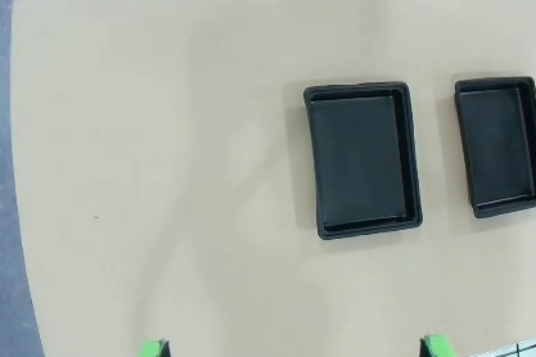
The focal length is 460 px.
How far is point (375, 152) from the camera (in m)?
0.603
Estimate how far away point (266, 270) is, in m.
0.593
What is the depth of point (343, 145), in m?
0.597
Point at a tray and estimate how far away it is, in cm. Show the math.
Pixel: (360, 122)
Endpoints: (356, 85), (370, 232)
Apparent size = sqrt((370 - 356)**2 + (232 - 85)**2) = 148 px
Real size ~ 18.8 cm
Distance from the camera = focal length * real size / apparent size = 460 * 18.8 / 148 = 58.4 cm
